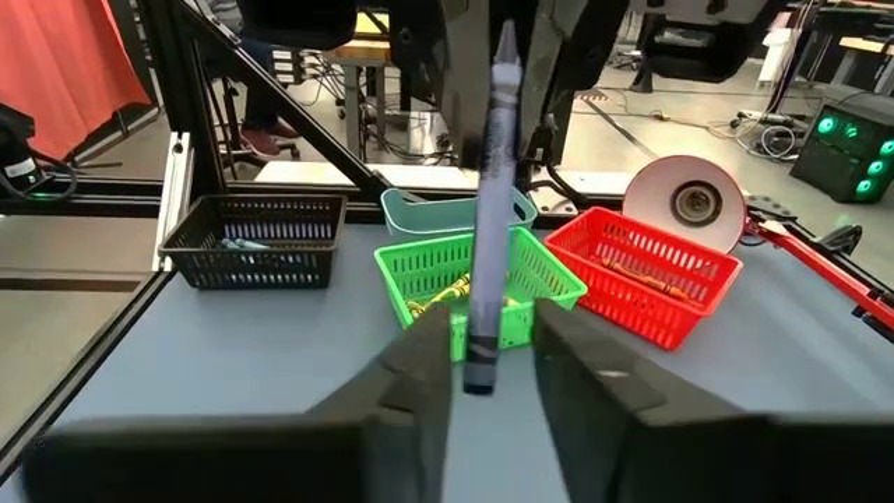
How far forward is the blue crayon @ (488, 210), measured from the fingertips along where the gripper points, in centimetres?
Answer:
1.1 centimetres
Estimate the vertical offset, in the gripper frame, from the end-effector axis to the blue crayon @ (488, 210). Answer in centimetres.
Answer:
2.6 centimetres up
